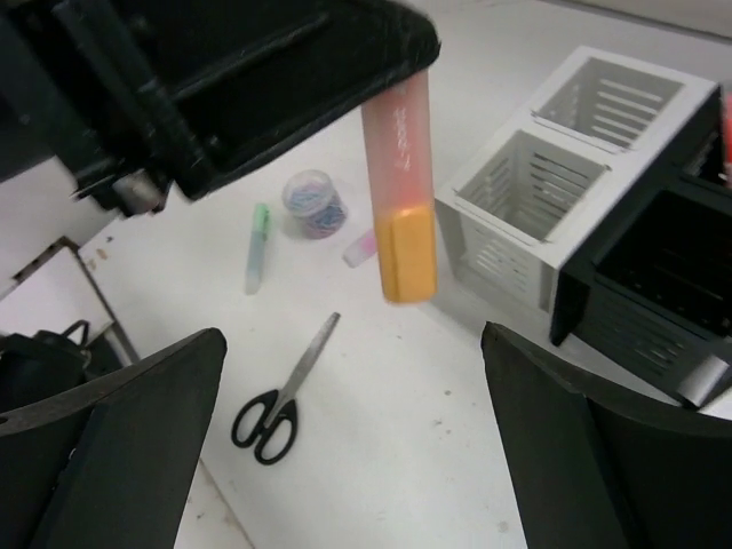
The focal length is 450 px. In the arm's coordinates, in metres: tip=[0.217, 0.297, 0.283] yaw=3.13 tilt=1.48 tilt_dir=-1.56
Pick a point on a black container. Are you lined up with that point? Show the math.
Black container: at (629, 296)
Going straight down, the gripper lands at: (458, 479)
Offset right in the image ≈ 0.124 m
Offset up in the image ≈ 0.067 m
Image right, in the arm's axes = (cos(yaw), sin(yaw)) = (cos(3.13), sin(3.13)) = (-1.000, 0.012)
Image up, in the arm's axes = (-sin(yaw), cos(yaw)) = (-0.012, -1.000)
Move = offset right × image right + offset up × image up = 0.124 × (-1.000, 0.012) + 0.067 × (-0.012, -1.000) = (-0.125, -0.066) m
New position = tip + move = (0.217, 0.297) + (-0.125, -0.066) = (0.092, 0.231) m
Distance to move = √((-0.125)² + (-0.066)²) = 0.141 m
Lined up (within 0.02 m)? 0.141 ≥ 0.02, so no
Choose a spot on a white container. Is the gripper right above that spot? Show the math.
White container: at (538, 189)
Going straight down, the gripper lands at: (458, 479)
Offset right in the image ≈ 0.104 m
Offset up in the image ≈ 0.207 m
Image right, in the arm's axes = (cos(yaw), sin(yaw)) = (cos(3.13), sin(3.13)) = (-1.000, 0.012)
Image up, in the arm's axes = (-sin(yaw), cos(yaw)) = (-0.012, -1.000)
Move = offset right × image right + offset up × image up = 0.104 × (-1.000, 0.012) + 0.207 × (-0.012, -1.000) = (-0.106, -0.206) m
New position = tip + move = (0.217, 0.297) + (-0.106, -0.206) = (0.111, 0.091) m
Distance to move = √((-0.106)² + (-0.206)²) = 0.232 m
Lined up (within 0.02 m)? 0.232 ≥ 0.02, so no
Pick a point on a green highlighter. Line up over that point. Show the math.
Green highlighter: at (260, 228)
Going straight down, the gripper lands at: (458, 479)
Offset right in the image ≈ -0.196 m
Offset up in the image ≈ 0.285 m
Image right, in the arm's axes = (cos(yaw), sin(yaw)) = (cos(3.13), sin(3.13)) = (-1.000, 0.012)
Image up, in the arm's axes = (-sin(yaw), cos(yaw)) = (-0.012, -1.000)
Move = offset right × image right + offset up × image up = -0.196 × (-1.000, 0.012) + 0.285 × (-0.012, -1.000) = (0.193, -0.287) m
New position = tip + move = (0.217, 0.297) + (0.193, -0.287) = (0.410, 0.010) m
Distance to move = √(0.193² + (-0.287)²) = 0.346 m
Lined up before the move (within 0.02 m)? 0.346 ≥ 0.02, so no
